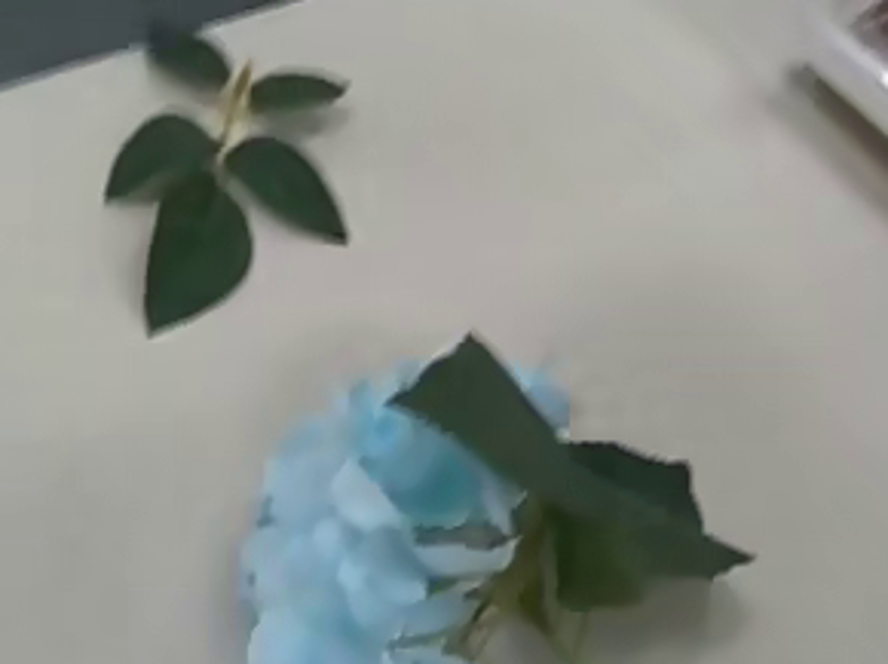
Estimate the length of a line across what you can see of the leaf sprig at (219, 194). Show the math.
Physical size ≈ 9.3 cm
Edge pixels: (115, 165), (345, 230)
Size in the image = √((345 - 115)² + (230 - 165)²) = 239 px
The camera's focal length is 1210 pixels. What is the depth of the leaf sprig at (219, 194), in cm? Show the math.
Distance = focal length × physical size / size in the image = 1210 × 9.3 / 239 = 47.1 cm
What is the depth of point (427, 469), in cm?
33.3
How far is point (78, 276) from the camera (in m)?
0.429
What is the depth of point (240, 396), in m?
0.424
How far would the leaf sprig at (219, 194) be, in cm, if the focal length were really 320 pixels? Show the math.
Distance = focal length × physical size / size in the image = 320 × 9.3 / 239 = 12.5 cm
